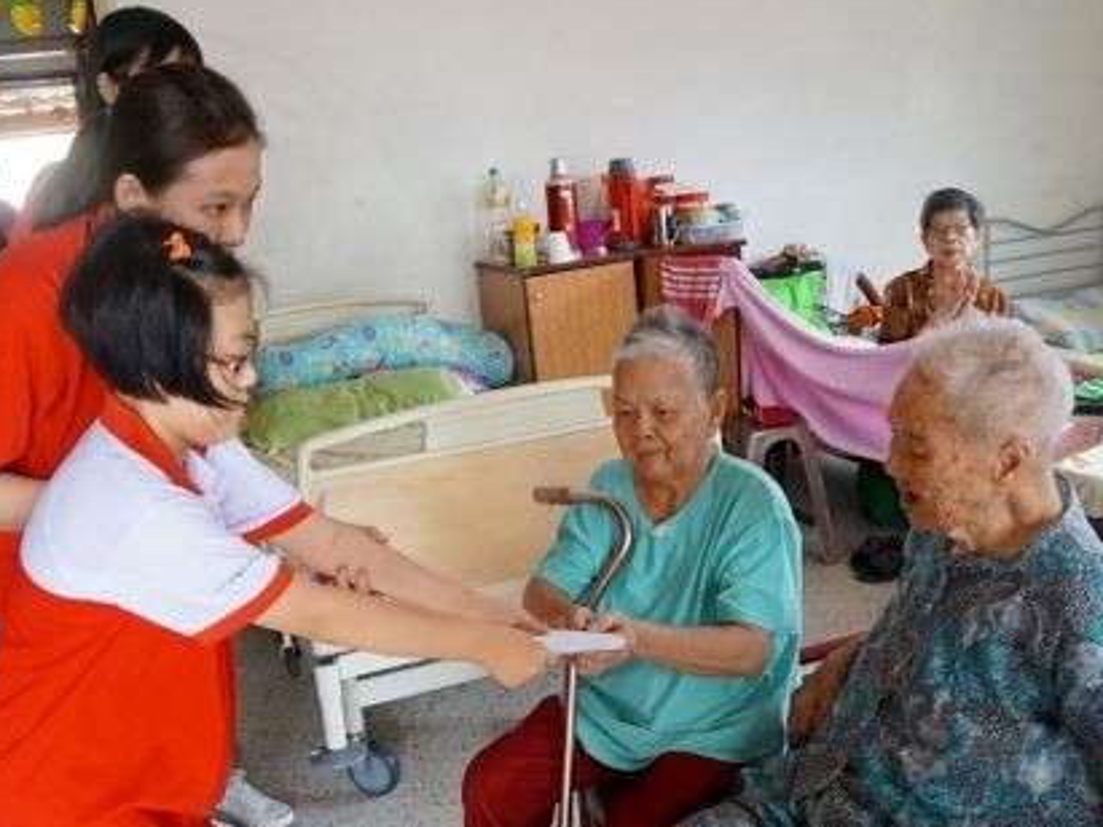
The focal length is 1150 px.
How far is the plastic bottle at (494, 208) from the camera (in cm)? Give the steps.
Edge pixels: (492, 167), (501, 258)
Real size ≈ 33.8 cm
Apparent size = sqrt((501 - 492)^2 + (258 - 167)^2) = 91 px
Distance from the camera = focal length * real size / apparent size = 1150 * 33.8 / 91 = 427.1 cm
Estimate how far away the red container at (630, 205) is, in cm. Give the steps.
Edge pixels: (625, 178), (631, 244)
Real size ≈ 23.8 cm
Apparent size = sqrt((631 - 625)^2 + (244 - 178)^2) = 66 px
Distance from the camera = focal length * real size / apparent size = 1150 * 23.8 / 66 = 414.7 cm
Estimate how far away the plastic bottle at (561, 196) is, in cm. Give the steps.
Edge pixels: (554, 158), (575, 245)
Real size ≈ 31.8 cm
Apparent size = sqrt((575 - 554)^2 + (245 - 158)^2) = 89 px
Distance from the camera = focal length * real size / apparent size = 1150 * 31.8 / 89 = 410.9 cm
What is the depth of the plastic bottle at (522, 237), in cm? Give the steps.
Edge pixels: (523, 211), (524, 269)
Real size ≈ 19.6 cm
Apparent size = sqrt((524 - 523)^2 + (269 - 211)^2) = 58 px
Distance from the camera = focal length * real size / apparent size = 1150 * 19.6 / 58 = 388.6 cm
